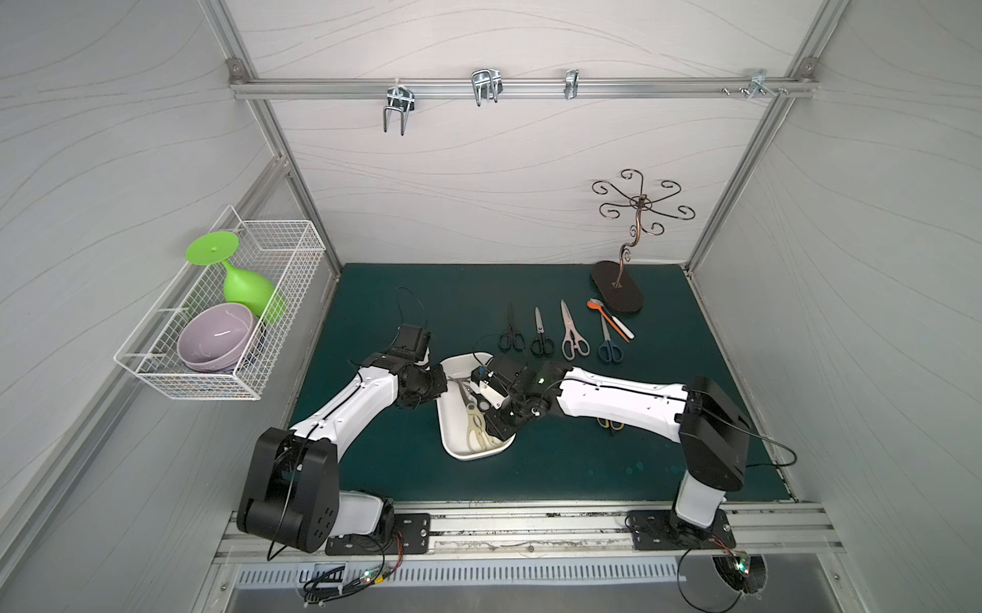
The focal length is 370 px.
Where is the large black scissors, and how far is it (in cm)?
(513, 338), 106.0 cm
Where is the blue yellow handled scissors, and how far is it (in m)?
(608, 351), 1.026 m
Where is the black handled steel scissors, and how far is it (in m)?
(543, 345), 1.038 m
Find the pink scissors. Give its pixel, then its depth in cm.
(574, 343), 104.3 cm
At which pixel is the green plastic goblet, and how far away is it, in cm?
(240, 286), 65.0 cm
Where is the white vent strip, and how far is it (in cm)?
(491, 570), 72.1 cm
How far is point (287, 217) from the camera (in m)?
0.993
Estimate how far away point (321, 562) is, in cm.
73.0
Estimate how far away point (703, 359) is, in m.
1.030
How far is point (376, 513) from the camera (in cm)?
63.7
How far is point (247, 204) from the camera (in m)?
0.808
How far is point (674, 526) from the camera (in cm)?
68.6
